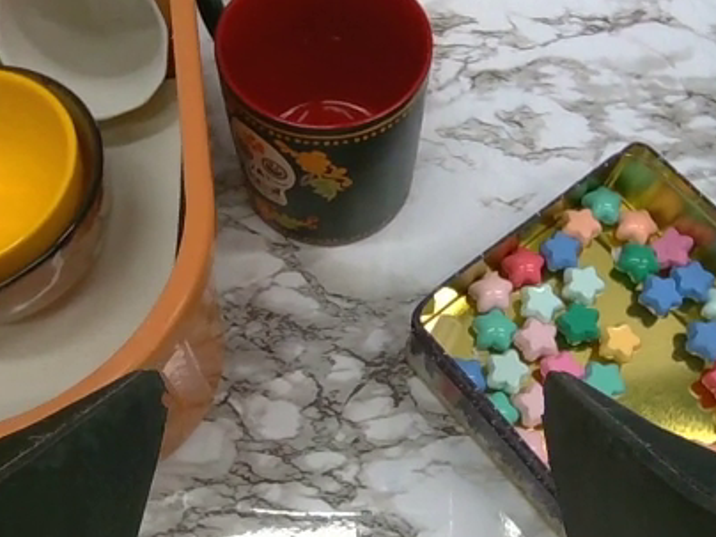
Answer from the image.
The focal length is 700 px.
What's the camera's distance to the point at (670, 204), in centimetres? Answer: About 38.4 centimetres from the camera.
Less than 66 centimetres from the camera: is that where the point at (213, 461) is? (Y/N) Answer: Y
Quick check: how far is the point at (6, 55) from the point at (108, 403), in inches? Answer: About 11.3 inches, straight-line.
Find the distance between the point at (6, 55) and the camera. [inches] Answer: 13.6 inches from the camera.
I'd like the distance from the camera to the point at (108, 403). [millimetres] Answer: 123 millimetres from the camera.
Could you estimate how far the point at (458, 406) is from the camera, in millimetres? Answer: Roughly 344 millimetres from the viewpoint.
